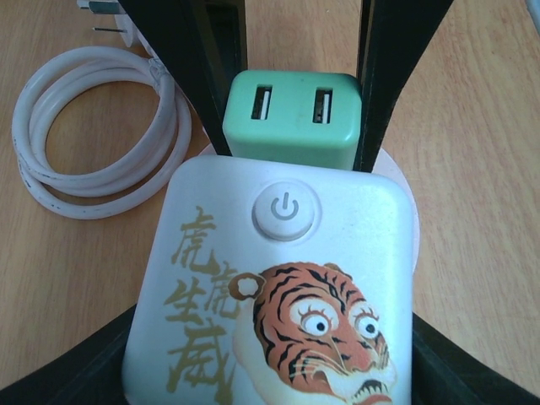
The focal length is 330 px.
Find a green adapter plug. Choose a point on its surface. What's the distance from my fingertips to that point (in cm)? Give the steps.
Where the fingertips would meet: pixel (269, 316), depth ≈ 9.5 cm
Green adapter plug: pixel (288, 117), depth ≈ 9.4 cm
Ahead = object depth - fingertip depth = 9.4 - 9.5 = -0.1 cm
Right of the fingertips ≈ 0.5 cm
Down from the fingertips ≈ -5.7 cm
Straight-line distance = sqrt(ahead^2 + right^2 + down^2) = sqrt((-0.1)^2 + 0.5^2 + (-5.7)^2) = 5.7 cm
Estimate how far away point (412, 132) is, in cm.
17.2
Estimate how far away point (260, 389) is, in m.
0.059
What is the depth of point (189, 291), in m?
0.067
